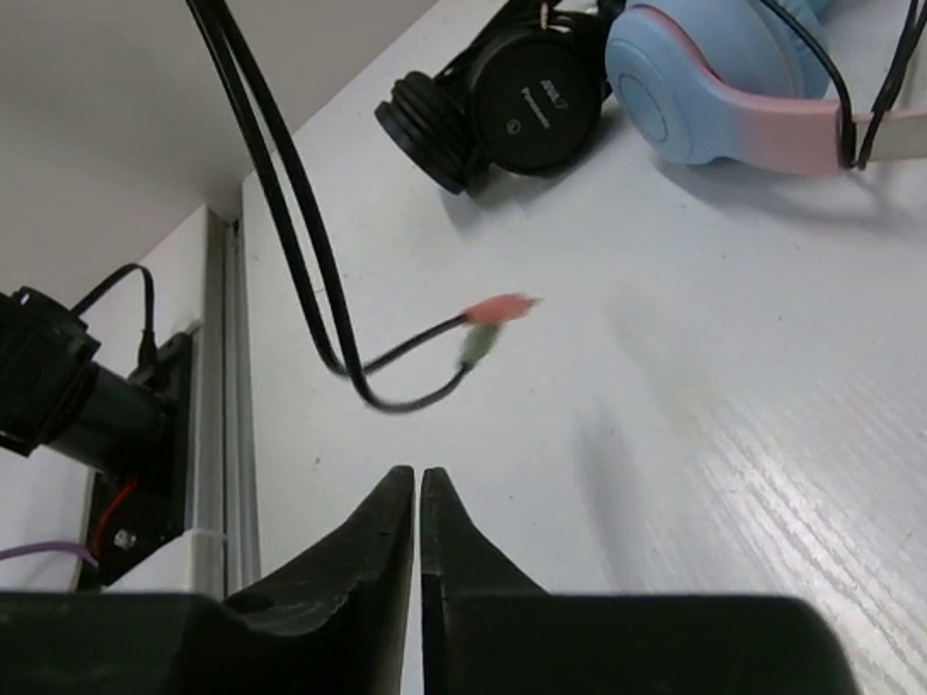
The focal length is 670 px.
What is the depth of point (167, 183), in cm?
62.3
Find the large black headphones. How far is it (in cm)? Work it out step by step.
Position in the image: (517, 103)
Edges: (482, 31), (575, 158)
Apparent size = sqrt((575 - 482)**2 + (158 - 31)**2) = 157 px
Actual size ~ 8.2 cm
Depth = focal length * actual size / apparent size = 670 * 8.2 / 157 = 35.0 cm
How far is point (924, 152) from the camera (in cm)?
20.4
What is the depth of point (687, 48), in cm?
23.7
